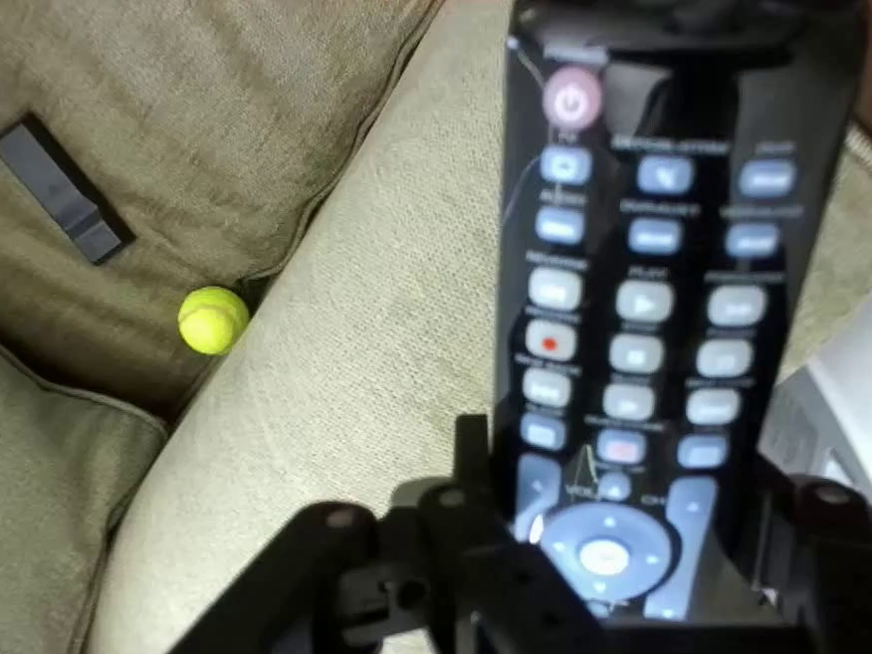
Q1. Imagine looking back at the camera from the far side of the scene. Would the dark gadget at (42, 173) be on your left or right compared to the tennis ball at (212, 321)? Answer in JSON.
A1. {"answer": "right"}

Q2. Between the tennis ball at (212, 321) and the dark gadget at (42, 173), which would min() with key set to pixel x return, the dark gadget at (42, 173) or the tennis ball at (212, 321)? Answer in JSON.
A2. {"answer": "the dark gadget"}

Q3. For a loop over y counting down from height-1 in top-left-origin pixel coordinates, which is reached first, the tennis ball at (212, 321) or the dark gadget at (42, 173)? Answer in JSON.
A3. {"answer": "the tennis ball"}

